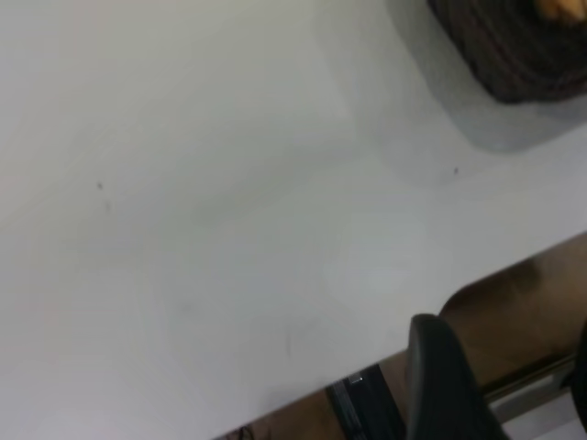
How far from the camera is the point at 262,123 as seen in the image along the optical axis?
489 millimetres

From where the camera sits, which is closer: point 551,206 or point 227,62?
point 551,206

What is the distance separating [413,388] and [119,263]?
0.40 metres

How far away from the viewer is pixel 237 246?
0.47m

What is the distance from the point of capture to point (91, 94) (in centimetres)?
50.7

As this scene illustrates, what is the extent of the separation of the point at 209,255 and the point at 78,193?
129 mm

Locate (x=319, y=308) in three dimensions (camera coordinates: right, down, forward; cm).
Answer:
(1.6, 6.6, 45.3)

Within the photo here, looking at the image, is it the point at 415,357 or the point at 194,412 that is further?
the point at 194,412

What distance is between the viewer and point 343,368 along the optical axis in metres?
0.44

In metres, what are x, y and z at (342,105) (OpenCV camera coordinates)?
(0.037, -0.105, 0.487)

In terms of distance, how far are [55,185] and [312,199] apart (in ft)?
0.73

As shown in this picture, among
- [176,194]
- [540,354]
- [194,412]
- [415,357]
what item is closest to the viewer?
[415,357]

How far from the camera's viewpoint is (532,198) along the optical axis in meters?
0.46

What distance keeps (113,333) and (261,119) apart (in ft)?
0.72

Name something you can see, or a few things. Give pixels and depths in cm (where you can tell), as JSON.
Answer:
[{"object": "bread", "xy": [561, 8]}, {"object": "basket", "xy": [514, 55], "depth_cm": 37.8}]

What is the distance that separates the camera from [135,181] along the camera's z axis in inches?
19.18

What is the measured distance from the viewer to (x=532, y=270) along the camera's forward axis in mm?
1229

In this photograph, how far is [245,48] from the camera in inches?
19.88
